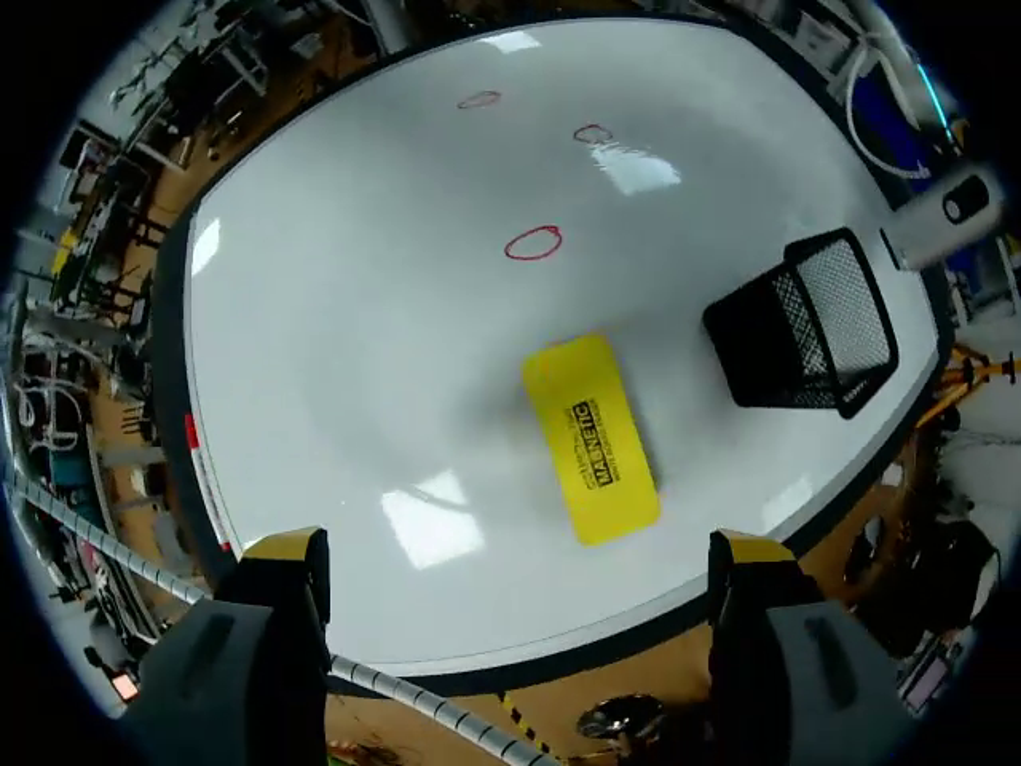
Operator: Is the yellow eraser at (571, 379) too wide for the fingers, given they open to 6 centimetres?
Robot: no
Operator: which direction does the yellow eraser at (571, 379) need to be dragged to reach the basket at (777, 358), right or left?
Robot: right
